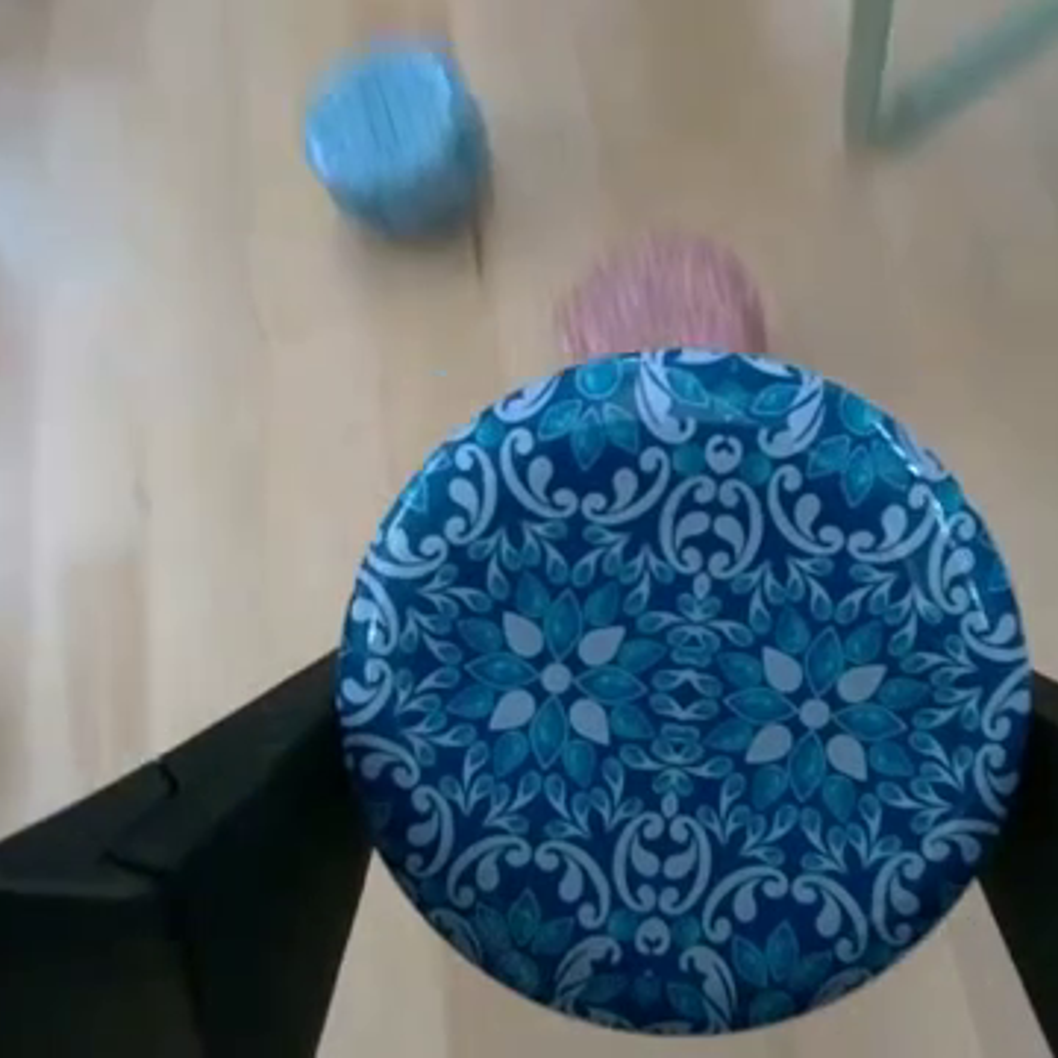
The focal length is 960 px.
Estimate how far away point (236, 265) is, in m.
0.369
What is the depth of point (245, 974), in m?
0.069
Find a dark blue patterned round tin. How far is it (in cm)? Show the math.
Position in the image: (683, 692)
Opposite edges: (374, 536), (992, 845)
Size in the image = √((992 - 374)² + (845 - 536)²) = 691 px
Physical size ≈ 5.7 cm
Distance from the camera = focal length · physical size / size in the image = 960 · 5.7 / 691 = 7.9 cm
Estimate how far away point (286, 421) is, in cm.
34.2
